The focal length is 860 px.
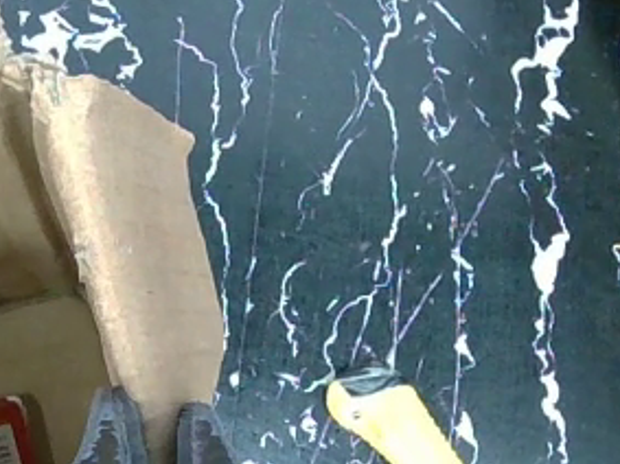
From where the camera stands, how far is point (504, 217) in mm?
386

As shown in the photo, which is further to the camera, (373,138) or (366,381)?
(373,138)

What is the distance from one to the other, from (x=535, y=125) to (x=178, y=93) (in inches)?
6.18

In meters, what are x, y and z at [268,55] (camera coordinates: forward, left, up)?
(0.382, 0.019, 0.076)

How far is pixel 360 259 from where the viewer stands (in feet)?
1.211

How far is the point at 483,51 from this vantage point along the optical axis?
0.403 meters

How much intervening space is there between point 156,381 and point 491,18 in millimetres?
314

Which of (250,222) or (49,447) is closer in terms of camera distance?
(49,447)

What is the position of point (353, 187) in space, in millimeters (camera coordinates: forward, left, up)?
(376, -17, 19)

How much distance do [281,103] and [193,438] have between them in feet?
0.897

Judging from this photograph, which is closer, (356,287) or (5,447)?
(5,447)

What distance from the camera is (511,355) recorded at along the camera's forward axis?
1.221 feet

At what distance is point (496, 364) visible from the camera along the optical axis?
370 mm

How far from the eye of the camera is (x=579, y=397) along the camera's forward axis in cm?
37.4

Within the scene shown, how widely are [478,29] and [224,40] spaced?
0.114m

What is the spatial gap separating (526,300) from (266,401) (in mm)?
120

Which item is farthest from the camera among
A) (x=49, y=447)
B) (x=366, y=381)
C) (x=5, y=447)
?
(x=366, y=381)

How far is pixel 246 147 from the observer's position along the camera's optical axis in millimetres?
371

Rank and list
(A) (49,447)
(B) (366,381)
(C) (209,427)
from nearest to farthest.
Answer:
(C) (209,427), (A) (49,447), (B) (366,381)

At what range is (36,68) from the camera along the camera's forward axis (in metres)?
0.133

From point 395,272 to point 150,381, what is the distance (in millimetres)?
245

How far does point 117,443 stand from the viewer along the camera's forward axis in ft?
0.379

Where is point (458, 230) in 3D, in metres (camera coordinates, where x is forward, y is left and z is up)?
(0.381, -0.062, 0.000)
